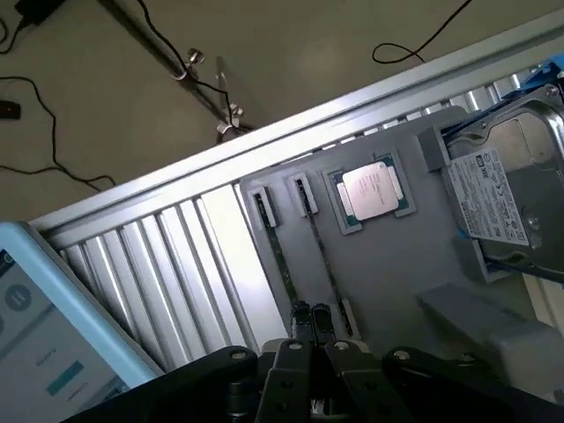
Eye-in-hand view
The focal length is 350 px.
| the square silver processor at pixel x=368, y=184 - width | 3.9cm |
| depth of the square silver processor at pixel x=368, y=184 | 28.7cm |
